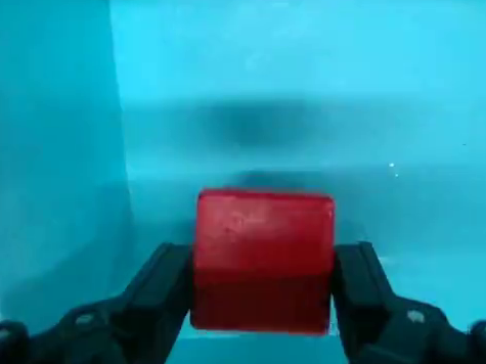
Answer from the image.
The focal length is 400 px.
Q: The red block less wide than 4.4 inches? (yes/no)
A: yes
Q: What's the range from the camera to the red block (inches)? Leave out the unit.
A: 4.9
